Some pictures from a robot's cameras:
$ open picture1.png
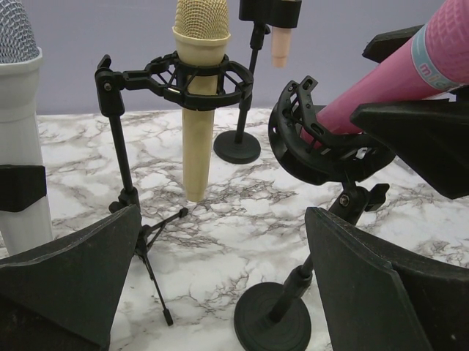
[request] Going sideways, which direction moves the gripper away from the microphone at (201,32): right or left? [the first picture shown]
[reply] right
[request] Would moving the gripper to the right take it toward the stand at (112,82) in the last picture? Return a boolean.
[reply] False
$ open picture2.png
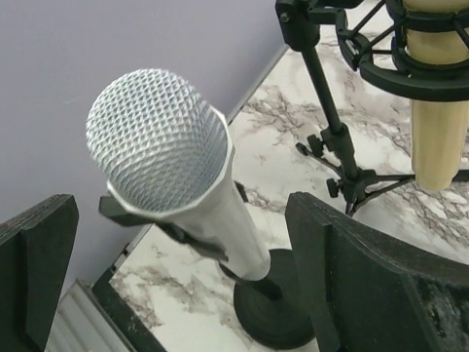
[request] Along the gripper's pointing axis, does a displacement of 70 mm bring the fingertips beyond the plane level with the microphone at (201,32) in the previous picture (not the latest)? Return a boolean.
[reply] False
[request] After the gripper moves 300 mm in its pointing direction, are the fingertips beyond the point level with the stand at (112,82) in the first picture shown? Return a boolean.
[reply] True
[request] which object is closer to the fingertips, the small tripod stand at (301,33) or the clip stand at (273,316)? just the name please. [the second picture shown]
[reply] small tripod stand
